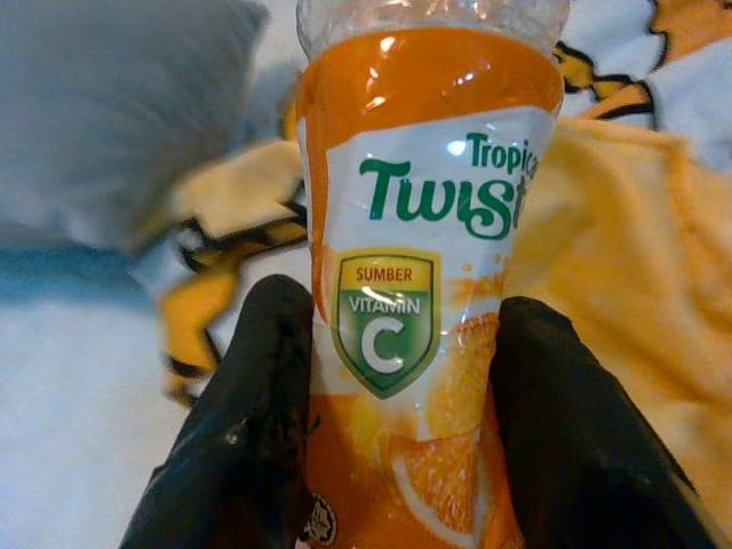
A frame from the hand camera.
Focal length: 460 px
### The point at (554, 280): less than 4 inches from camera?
Nope

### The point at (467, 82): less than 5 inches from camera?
Yep

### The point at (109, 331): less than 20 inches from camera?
Yep

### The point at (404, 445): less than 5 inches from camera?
Yep

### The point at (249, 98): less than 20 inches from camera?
Yep

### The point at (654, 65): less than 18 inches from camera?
Yep

